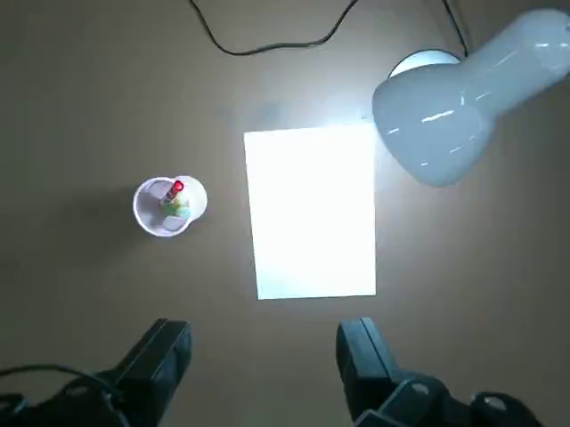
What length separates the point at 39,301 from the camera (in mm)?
648

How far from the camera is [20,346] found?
668 mm

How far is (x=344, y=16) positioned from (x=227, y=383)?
2.238ft

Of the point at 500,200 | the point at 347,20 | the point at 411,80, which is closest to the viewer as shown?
the point at 411,80

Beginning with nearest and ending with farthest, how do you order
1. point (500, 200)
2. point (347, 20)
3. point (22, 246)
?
point (347, 20) < point (500, 200) < point (22, 246)

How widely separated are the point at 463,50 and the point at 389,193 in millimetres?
250

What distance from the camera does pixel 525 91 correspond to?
0.238 metres

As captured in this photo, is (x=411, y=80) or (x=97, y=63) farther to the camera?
(x=97, y=63)

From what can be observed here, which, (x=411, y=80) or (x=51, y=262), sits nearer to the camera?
(x=411, y=80)

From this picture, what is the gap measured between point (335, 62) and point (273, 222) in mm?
280

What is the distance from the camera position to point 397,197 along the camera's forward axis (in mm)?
583

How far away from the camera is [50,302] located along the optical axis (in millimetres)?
648

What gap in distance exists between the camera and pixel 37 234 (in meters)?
0.623

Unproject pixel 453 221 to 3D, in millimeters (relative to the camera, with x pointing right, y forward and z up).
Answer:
(284, 587, -8)

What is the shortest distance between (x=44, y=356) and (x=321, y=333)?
0.544 metres

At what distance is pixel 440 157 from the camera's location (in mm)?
277

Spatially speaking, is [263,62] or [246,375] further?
[246,375]

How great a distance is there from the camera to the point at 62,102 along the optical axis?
577 mm

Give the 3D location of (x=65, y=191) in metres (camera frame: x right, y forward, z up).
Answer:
(-0.394, 0.606, 0.045)

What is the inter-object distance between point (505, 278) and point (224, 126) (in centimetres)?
55.3

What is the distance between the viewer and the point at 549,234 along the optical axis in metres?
0.583

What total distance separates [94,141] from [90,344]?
387 mm

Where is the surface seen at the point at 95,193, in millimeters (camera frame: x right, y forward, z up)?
(-339, 604, 42)
